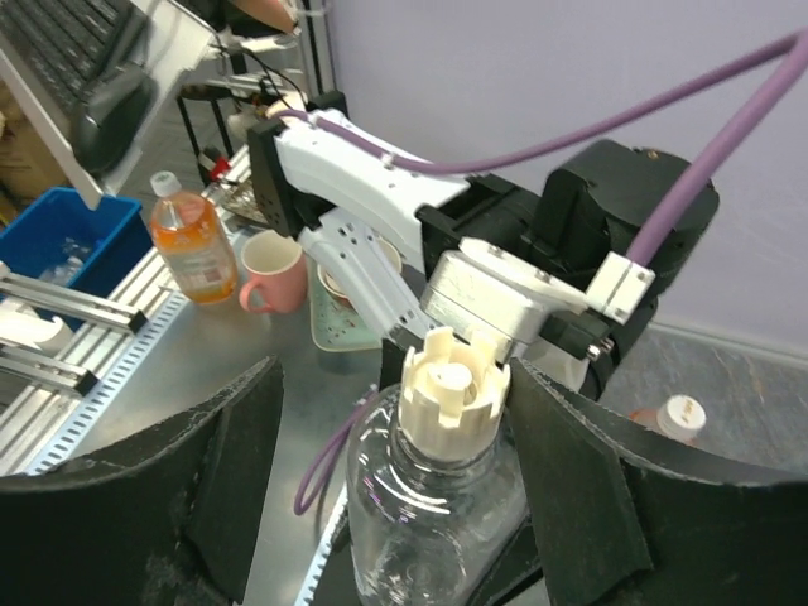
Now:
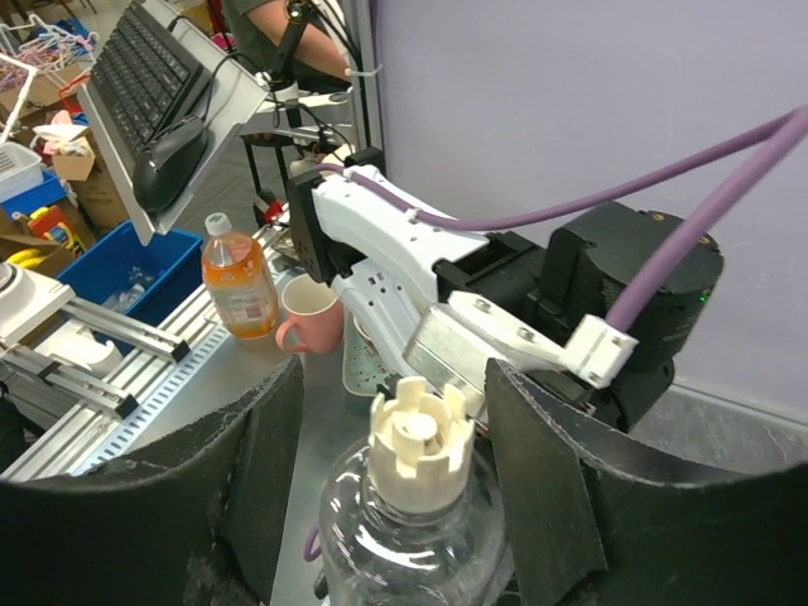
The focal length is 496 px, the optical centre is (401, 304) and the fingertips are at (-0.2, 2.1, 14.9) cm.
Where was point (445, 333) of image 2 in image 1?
[465, 281]
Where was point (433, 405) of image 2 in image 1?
[466, 354]
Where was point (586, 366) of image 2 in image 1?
[611, 303]
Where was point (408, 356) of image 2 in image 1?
[426, 307]
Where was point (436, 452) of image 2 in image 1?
[470, 401]
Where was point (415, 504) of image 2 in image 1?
[456, 452]
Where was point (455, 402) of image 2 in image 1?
[487, 350]
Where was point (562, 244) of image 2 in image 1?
[559, 185]
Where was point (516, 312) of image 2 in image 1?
[520, 255]
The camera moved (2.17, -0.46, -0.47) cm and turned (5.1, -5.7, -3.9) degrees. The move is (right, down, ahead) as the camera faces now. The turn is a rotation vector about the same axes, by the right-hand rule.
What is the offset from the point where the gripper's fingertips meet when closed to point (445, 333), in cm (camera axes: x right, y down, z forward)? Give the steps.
Same point in image 1: (465, 281)
Lens distortion: small
With the camera's turn undone = (465, 281) rotated by (-5.1, 5.7, 3.9) degrees = (516, 331)
Parallax in x = 516 - 445 = 71 px
Pixels from centre = 516 - 401 = 115 px
Depth = (focal length * move right - pixels from centre * move ahead) / parallax = (496 * 2.17 - 115 * (-0.47)) / 71 = (1076.32 - (-54.05)) / 71 = 1130.37 / 71 = 15.9 cm
Right of the camera = (x - centre x) * depth / focal length = (445 - 401) * 15.9 / 496 = 1.4 cm
Down from the camera = (y - centre y) * depth / focal length = (333 - 304) * 15.9 / 496 = 0.9 cm
Offset = (right, down, depth) - fingertips = (1.4, 0.9, 15.9) - (-0.2, 2.1, 14.9) = (1.6, -1.2, 1.0) cm
Would the fingertips close on that exact spot? maybe
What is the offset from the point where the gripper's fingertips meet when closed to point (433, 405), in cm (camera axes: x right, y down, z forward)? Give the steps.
Same point in image 1: (466, 354)
Lens distortion: small
With the camera's turn undone = (466, 354) rotated by (-5.1, 5.7, 3.9) degrees = (513, 407)
Parallax in x = 513 - 433 = 80 px
Pixels from centre = 513 - 401 = 112 px
Depth = (focal length * move right - pixels from centre * move ahead) / parallax = (496 * 2.17 - 112 * (-0.47)) / 80 = (1076.32 - (-52.64)) / 80 = 1128.96 / 80 = 14.1 cm
Right of the camera = (x - centre x) * depth / focal length = (433 - 401) * 14.1 / 496 = 0.9 cm
Down from the camera = (y - centre y) * depth / focal length = (405 - 304) * 14.1 / 496 = 2.9 cm
Offset = (right, down, depth) - fingertips = (0.9, 2.9, 14.1) - (-0.2, 2.1, 14.9) = (1.1, 0.8, -0.8) cm
Would the fingertips close on that exact spot? yes
